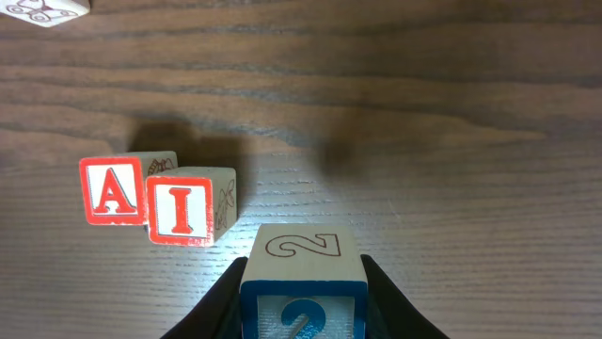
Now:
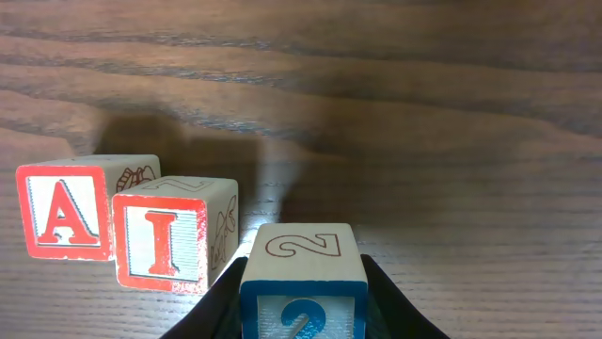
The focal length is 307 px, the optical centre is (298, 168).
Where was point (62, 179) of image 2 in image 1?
[111, 167]
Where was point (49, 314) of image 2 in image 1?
[93, 278]
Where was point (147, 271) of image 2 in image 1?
[170, 231]
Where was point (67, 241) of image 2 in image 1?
[114, 211]
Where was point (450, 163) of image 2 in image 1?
[393, 151]
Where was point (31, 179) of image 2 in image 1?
[89, 167]
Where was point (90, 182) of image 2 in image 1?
[131, 168]
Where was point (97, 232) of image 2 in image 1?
[135, 204]
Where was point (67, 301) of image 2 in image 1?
[106, 268]
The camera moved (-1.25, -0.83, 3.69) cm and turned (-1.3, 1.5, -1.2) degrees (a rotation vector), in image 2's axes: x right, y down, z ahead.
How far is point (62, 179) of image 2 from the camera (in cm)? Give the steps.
Same point in image 1: (111, 167)
Lens distortion: small
Corrected for the turn = (111, 167) rotated by (1.3, -1.5, 1.2) degrees = (100, 156)
Disparity in x = 100 − 62 = 38 px
Pixels from centre = 100 − 298 = -198 px
Depth = (focal length × move right − pixels from centre × move ahead) ÷ disparity = (307 × (-1.25) − (-198) × 3.69) ÷ 38 = (-383.75 − (-730.62)) ÷ 38 = 346.87 ÷ 38 = 9.1 cm
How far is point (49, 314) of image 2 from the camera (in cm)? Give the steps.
Same point in image 1: (93, 278)
Lens distortion: small
Corrected for the turn = (93, 278) rotated by (1.3, -1.5, 1.2) degrees = (81, 268)
Disparity in y = 268 − 314 = -46 px
Pixels from centre = 268 − 168 = 100 px
Depth = (focal length × move down − pixels from centre × move ahead) ÷ disparity = (307 × (-0.83) − 100 × 3.69) ÷ (-46) = (-254.81 − 369) ÷ (-46) = -623.81 ÷ (-46) = 13.6 cm
